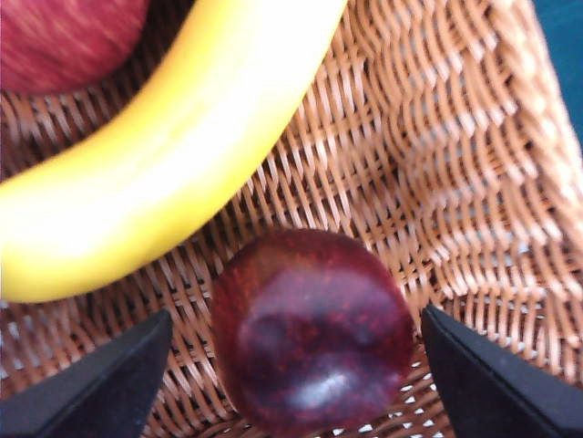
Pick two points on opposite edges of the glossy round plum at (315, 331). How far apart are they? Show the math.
Physical span ≈ 5.7 cm
Opposite edges: (213, 338), (414, 326)
Span in the image = √((414 − 213)² + (338 − 326)²) = 201 px
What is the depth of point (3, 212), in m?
0.098
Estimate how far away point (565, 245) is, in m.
0.123
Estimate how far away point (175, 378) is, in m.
0.159
